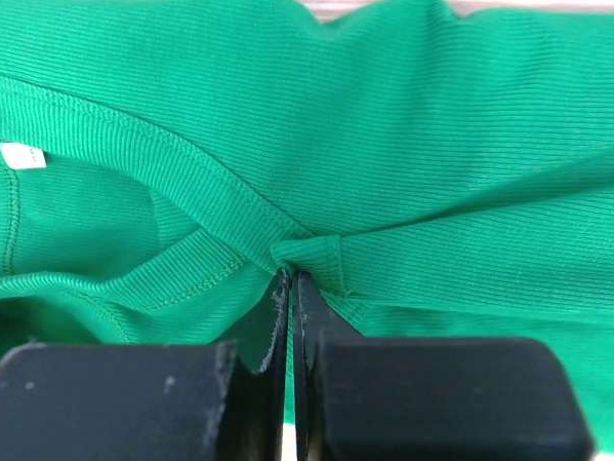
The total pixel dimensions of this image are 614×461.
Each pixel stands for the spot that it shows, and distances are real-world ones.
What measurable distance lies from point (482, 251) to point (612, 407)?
0.259 feet

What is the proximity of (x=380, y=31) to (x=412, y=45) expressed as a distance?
0.039 feet

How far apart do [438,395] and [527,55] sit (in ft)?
0.437

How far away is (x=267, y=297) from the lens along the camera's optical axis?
11.6 centimetres

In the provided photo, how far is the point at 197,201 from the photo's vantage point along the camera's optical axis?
15.1 centimetres

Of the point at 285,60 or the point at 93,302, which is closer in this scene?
the point at 285,60

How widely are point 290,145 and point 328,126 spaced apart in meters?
0.015

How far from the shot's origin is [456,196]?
0.448 ft

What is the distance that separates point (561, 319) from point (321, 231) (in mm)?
87

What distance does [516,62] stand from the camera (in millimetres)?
129

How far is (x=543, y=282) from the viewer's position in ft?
0.439

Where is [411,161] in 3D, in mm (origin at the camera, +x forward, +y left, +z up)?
(138, -36, 24)

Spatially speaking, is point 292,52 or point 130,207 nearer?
point 292,52

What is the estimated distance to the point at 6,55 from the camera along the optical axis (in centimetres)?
14.8

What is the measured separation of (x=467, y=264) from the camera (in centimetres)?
13.7

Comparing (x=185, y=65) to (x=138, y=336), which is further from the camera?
(x=138, y=336)

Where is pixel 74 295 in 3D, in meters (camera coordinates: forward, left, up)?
(0.169, 0.099, -0.028)

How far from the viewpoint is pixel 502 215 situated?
0.446ft

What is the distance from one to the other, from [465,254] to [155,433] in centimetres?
12.6

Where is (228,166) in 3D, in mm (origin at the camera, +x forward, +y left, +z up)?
(146, 29, 23)

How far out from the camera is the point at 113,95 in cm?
14.7
